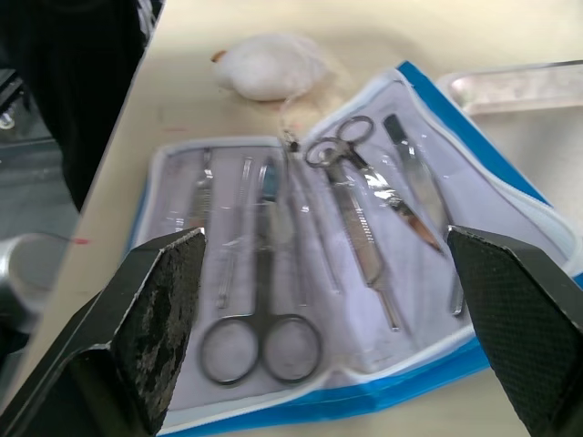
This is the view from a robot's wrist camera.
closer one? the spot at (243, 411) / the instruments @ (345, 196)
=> Pretty sure it's the spot at (243, 411).
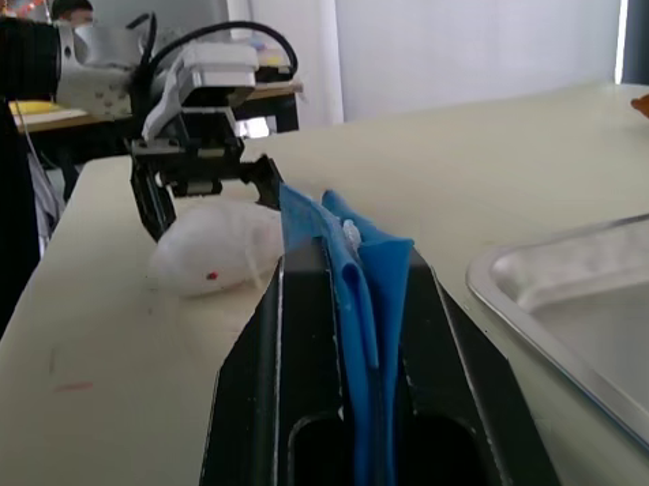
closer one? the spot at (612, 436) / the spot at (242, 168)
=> Pretty sure it's the spot at (612, 436).
